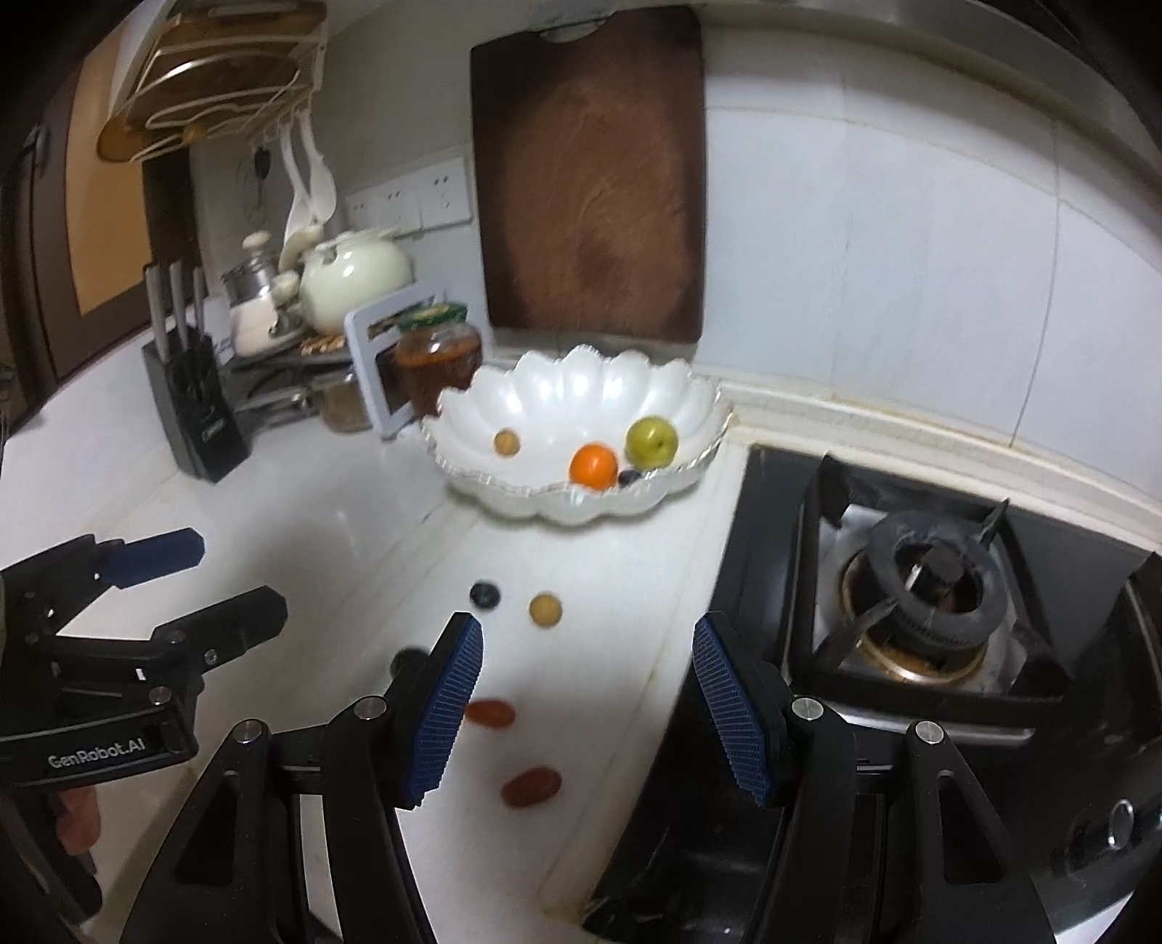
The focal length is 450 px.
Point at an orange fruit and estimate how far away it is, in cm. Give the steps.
Position in the image: (595, 463)
Endpoints: (570, 466), (617, 466)
Span in pixels = 617 − 570 = 47 px
Real span ≈ 3.8 cm
Distance = focal length × real span ÷ span in pixels = 450 × 3.8 ÷ 47 = 36.4 cm
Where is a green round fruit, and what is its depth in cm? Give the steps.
Position in the image: (651, 441)
Endpoints: (625, 442), (678, 442)
Span in pixels = 678 − 625 = 53 px
Real span ≈ 4.7 cm
Distance = focal length × real span ÷ span in pixels = 450 × 4.7 ÷ 53 = 39.9 cm
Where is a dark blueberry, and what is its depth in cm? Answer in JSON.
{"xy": [486, 595], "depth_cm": 30.1}
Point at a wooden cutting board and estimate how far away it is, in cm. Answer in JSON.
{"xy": [590, 129], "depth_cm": 34.3}
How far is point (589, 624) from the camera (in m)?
0.290
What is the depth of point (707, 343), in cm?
47.3
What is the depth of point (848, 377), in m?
0.420
